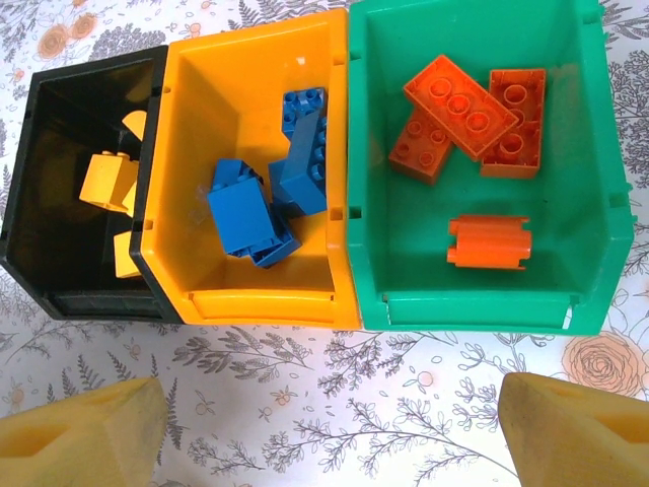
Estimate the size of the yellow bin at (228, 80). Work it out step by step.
Real size ≈ 18.0 cm
Edges: (240, 30), (252, 322)
Size in pixels = √((252 − 240)² + (322 − 30)²) = 292 px
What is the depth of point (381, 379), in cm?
25.1
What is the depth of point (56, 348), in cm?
33.2
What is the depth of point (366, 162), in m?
0.199
